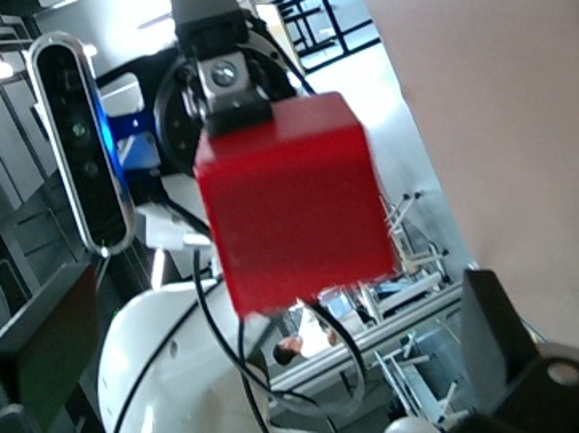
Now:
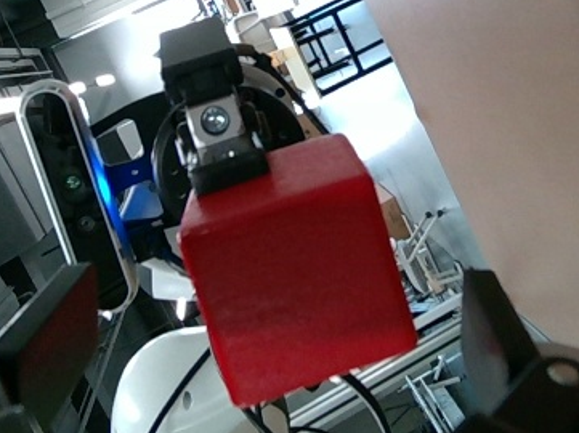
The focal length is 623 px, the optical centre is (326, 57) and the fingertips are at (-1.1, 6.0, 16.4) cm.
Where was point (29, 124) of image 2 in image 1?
[40, 73]
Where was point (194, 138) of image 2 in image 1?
[205, 89]
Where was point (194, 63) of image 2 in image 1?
[206, 21]
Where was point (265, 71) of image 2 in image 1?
[262, 36]
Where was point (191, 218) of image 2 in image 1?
[205, 155]
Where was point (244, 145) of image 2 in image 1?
[250, 96]
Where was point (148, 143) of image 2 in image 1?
[149, 97]
